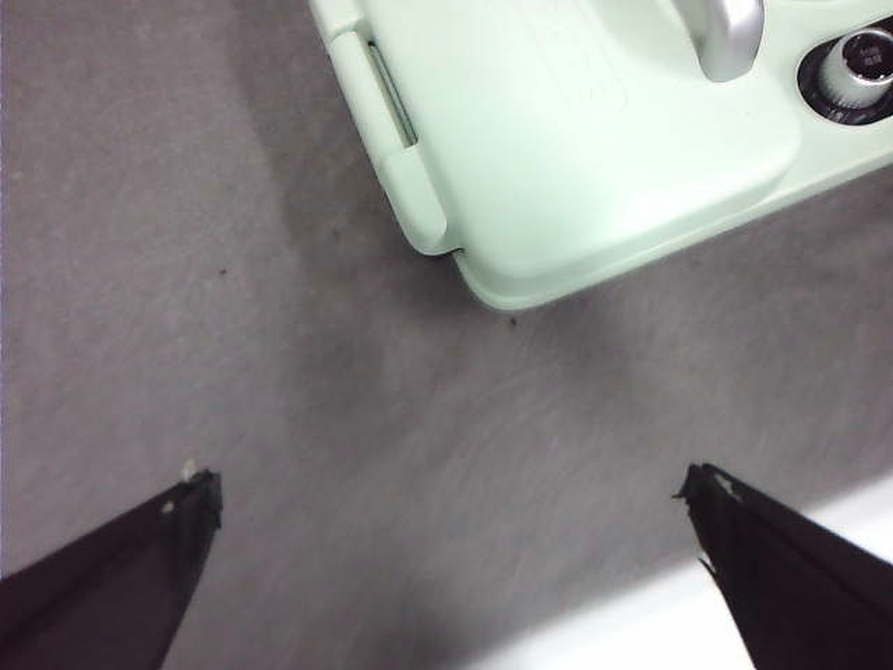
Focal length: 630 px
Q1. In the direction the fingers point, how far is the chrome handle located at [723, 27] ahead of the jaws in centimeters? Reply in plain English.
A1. 19.9 cm from the fingertips.

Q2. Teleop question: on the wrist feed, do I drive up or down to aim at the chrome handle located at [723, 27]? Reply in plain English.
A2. It has to go up to point at the chrome handle located at [723, 27].

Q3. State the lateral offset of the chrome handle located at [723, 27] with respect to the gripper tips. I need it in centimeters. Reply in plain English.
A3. That's 11.4 cm to the right.

